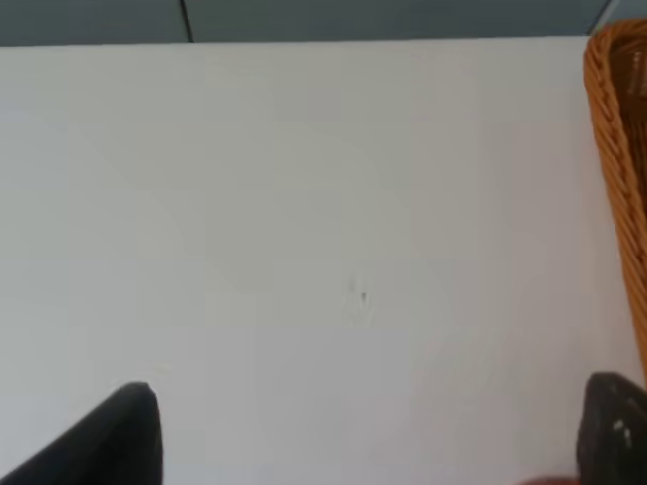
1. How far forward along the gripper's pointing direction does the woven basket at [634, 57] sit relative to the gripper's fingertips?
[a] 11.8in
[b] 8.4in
[a]
